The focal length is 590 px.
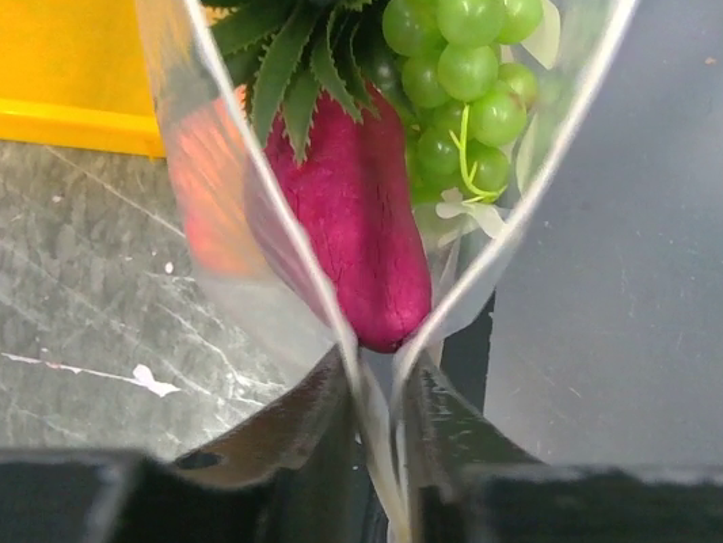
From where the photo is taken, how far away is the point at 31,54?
0.474 metres

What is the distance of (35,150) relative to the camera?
17.75 inches

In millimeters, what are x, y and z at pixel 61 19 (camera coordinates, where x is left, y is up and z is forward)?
(239, 201, 488)

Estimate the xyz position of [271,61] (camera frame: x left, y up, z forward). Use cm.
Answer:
(2.2, 5.2, 14.8)

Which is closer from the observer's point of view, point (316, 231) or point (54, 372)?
point (316, 231)

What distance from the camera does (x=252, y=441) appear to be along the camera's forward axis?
0.278 ft

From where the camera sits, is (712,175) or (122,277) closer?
(122,277)

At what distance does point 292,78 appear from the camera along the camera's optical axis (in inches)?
5.85

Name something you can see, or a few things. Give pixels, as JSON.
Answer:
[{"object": "green grapes", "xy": [463, 60]}, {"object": "zipper", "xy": [383, 416]}]

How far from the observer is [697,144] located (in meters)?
0.579

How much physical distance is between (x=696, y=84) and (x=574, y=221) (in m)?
0.249

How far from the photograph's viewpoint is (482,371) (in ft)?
1.488

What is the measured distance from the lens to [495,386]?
1.487 feet

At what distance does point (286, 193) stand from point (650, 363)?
1.454 feet

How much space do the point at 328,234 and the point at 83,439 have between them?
32.9 cm

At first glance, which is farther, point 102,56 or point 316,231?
point 102,56

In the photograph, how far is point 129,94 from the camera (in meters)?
0.478

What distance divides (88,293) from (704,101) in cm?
61.9
